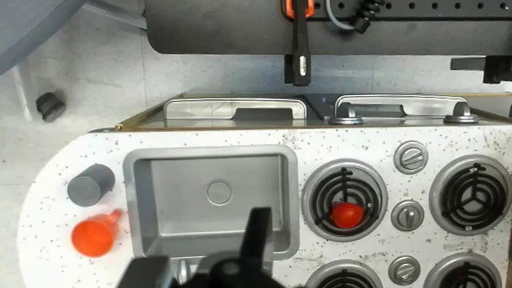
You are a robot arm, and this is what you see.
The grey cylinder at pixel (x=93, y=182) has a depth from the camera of 573 millimeters.
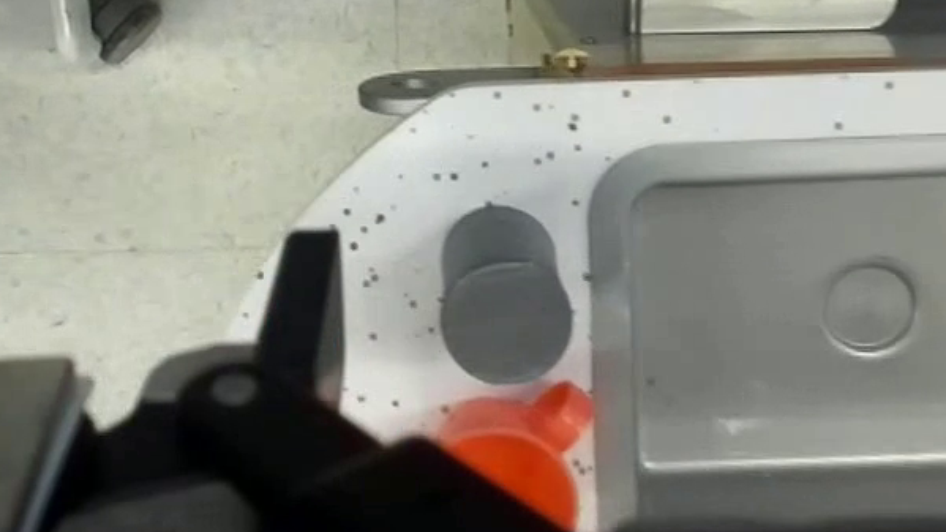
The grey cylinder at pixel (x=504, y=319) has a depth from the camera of 366 millimeters.
